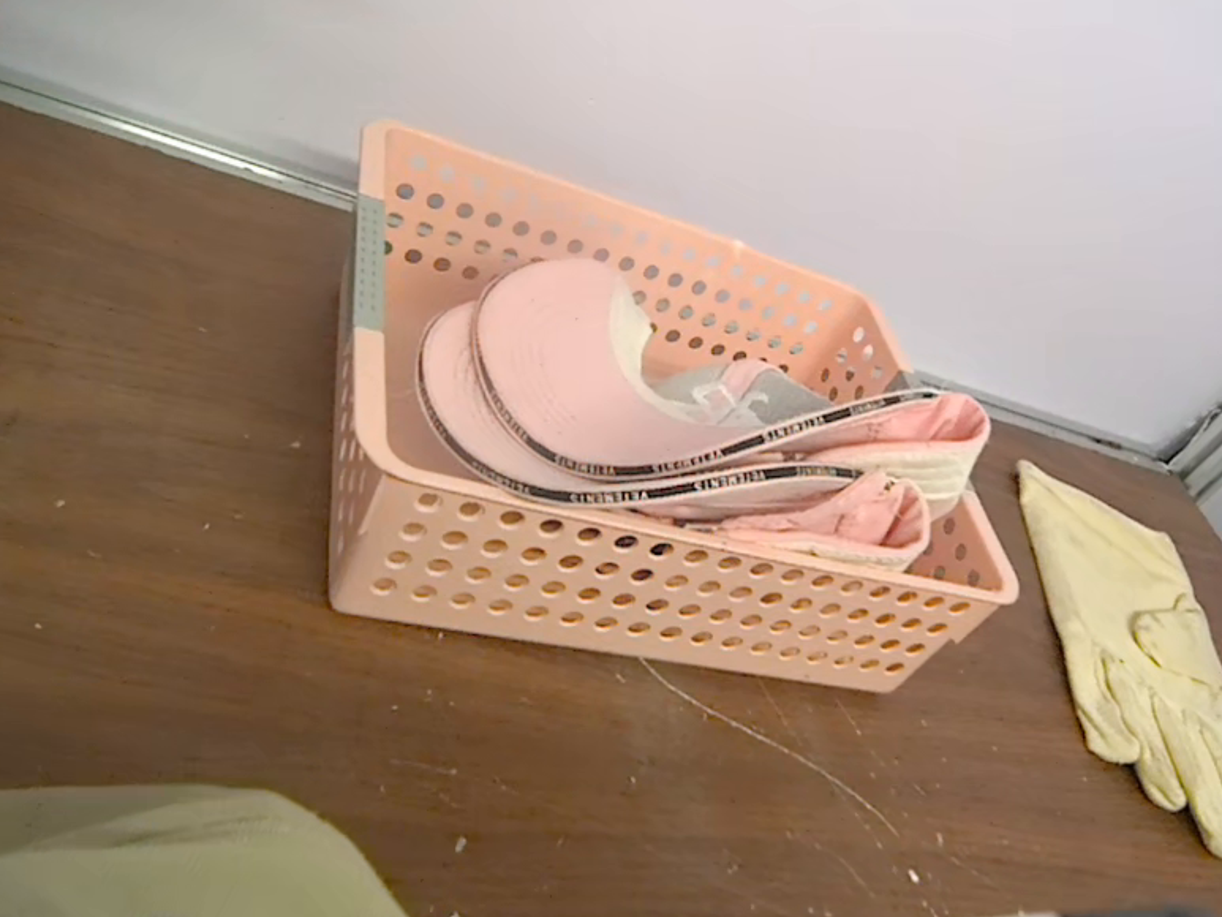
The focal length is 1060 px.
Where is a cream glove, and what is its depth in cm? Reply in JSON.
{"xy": [1148, 683], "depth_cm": 61.6}
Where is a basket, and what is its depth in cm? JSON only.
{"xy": [462, 558], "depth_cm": 37.6}
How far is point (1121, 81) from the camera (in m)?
0.649
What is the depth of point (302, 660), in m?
0.371
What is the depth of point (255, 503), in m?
0.407
